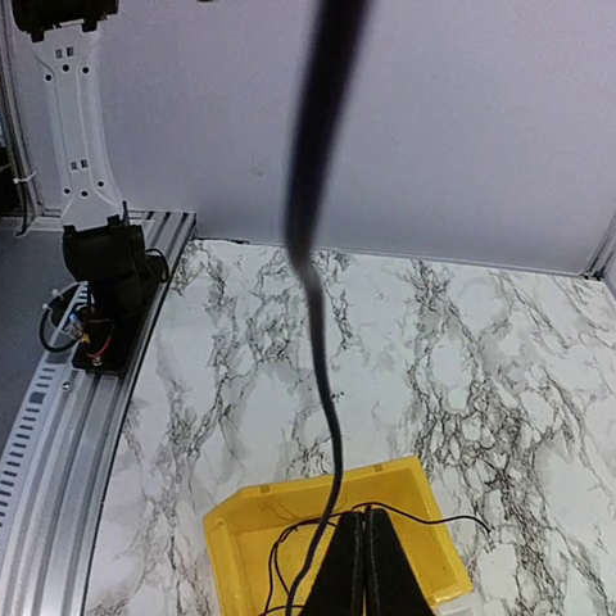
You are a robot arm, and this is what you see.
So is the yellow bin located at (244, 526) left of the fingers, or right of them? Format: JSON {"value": "left"}
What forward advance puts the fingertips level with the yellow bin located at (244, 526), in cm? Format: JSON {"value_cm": 15.4}
